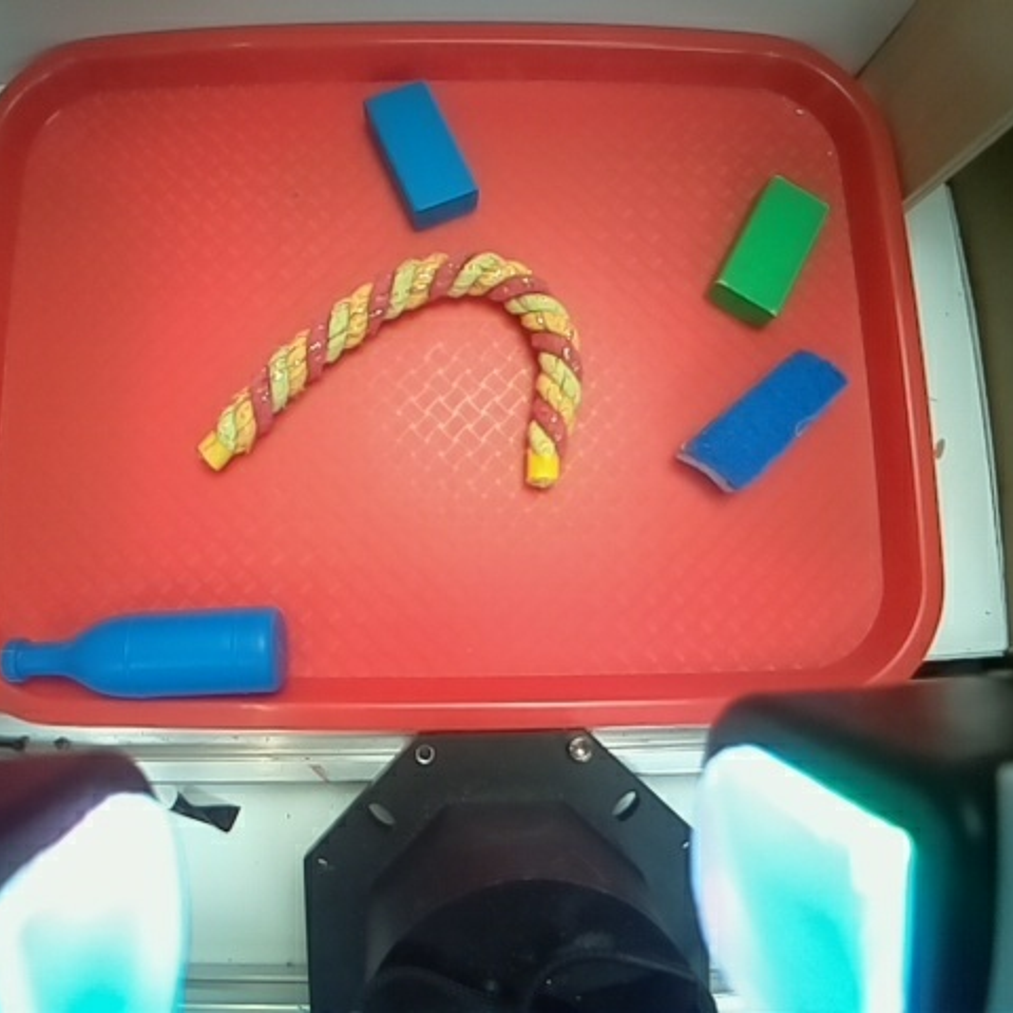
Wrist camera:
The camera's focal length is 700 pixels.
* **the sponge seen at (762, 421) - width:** 28 mm.
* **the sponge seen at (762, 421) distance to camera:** 281 mm.
